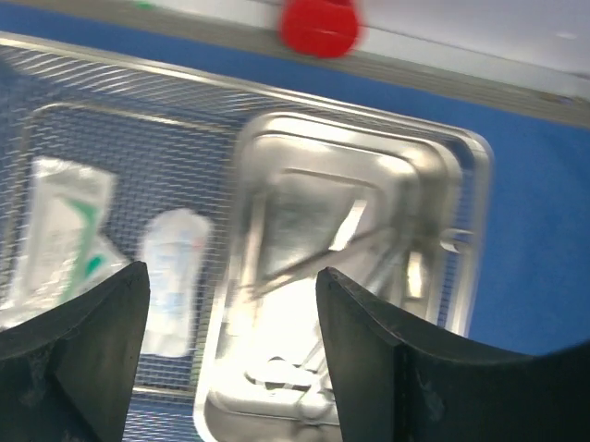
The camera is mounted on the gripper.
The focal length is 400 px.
(1) How far is the blue cloth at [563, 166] from the end of the gripper fingers?
Solution: 36.6 cm
